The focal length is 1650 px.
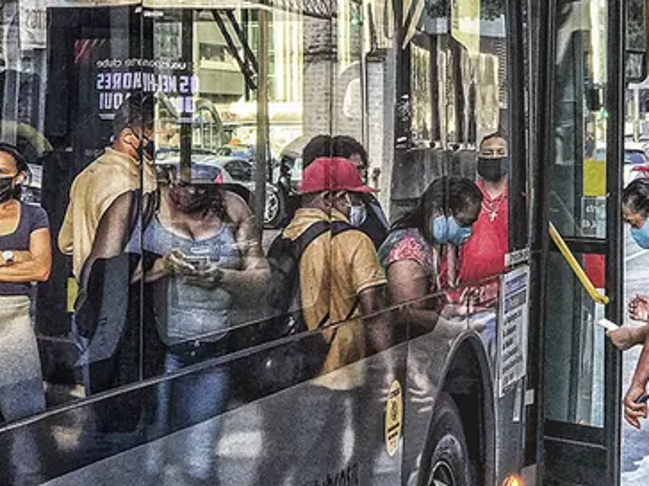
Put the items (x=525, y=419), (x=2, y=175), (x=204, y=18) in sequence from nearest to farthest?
(x=2, y=175) → (x=204, y=18) → (x=525, y=419)

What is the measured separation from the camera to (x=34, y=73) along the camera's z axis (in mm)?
3025

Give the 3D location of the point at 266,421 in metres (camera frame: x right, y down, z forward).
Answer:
(-0.14, 0.42, 3.91)

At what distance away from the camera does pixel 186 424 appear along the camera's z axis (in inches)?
138

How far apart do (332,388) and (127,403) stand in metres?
1.15

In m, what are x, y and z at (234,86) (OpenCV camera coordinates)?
(-0.20, -0.35, 3.67)

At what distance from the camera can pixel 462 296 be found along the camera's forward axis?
5.58 m

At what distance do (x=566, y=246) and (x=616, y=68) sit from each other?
2.64 ft

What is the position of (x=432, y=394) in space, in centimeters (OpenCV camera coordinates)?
(35, 49, 530)

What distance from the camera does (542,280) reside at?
6.76m

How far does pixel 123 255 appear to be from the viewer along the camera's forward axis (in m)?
3.26

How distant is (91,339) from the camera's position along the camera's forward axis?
10.3 feet

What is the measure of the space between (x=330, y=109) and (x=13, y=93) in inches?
54.2

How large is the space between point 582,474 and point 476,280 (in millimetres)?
1605

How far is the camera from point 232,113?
3.66m

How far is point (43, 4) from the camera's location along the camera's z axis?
10.0 feet

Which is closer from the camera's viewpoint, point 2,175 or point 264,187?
point 2,175

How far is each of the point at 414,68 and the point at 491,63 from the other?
0.98m

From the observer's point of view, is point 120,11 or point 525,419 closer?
point 120,11

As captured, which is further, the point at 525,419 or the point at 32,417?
the point at 525,419

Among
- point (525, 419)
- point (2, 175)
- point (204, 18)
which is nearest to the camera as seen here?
point (2, 175)

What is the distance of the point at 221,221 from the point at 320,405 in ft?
2.64

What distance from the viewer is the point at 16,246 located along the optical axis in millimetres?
2942
